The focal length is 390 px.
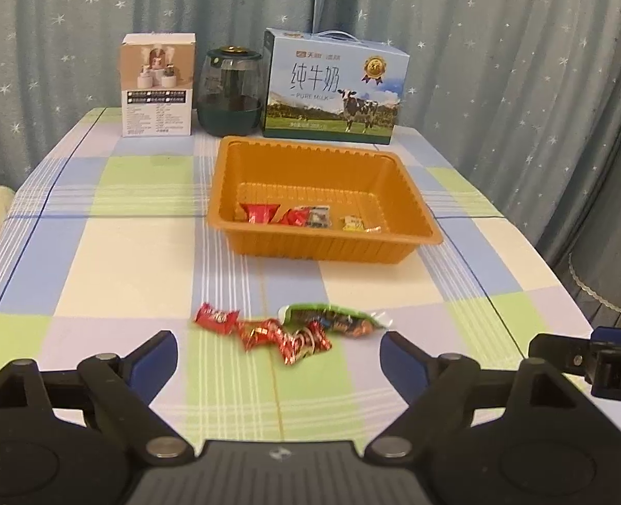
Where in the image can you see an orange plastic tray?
(414, 232)

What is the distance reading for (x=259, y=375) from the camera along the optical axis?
0.333m

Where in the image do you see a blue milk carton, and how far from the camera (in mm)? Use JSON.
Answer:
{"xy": [334, 87], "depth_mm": 695}

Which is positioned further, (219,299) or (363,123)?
(363,123)

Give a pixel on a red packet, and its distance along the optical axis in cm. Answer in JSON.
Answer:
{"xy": [215, 318], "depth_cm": 35.3}

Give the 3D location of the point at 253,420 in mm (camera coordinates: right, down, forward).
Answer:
(-45, 141, 297)

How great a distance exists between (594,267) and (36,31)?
75.06 inches

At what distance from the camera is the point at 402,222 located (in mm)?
521

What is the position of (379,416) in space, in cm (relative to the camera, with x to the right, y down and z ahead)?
(6.3, 14.6, 32.0)

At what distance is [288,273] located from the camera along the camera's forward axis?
44.5 centimetres

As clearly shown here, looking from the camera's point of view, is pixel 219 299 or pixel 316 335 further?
pixel 219 299

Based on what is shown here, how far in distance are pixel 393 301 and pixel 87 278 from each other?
1.149ft

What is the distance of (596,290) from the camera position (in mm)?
1185

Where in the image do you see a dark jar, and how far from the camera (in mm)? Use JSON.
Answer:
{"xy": [231, 90], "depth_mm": 650}

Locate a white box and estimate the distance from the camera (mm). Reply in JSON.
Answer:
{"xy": [158, 85], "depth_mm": 606}

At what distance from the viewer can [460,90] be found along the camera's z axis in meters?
0.956

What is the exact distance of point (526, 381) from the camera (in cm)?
8.0

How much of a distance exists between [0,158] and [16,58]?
313 mm

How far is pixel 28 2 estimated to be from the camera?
568mm

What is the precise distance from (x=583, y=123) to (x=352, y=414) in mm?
1276

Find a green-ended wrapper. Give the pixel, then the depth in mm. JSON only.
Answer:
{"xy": [336, 318], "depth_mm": 371}

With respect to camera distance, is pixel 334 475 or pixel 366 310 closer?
pixel 334 475

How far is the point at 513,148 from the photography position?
46.33 inches
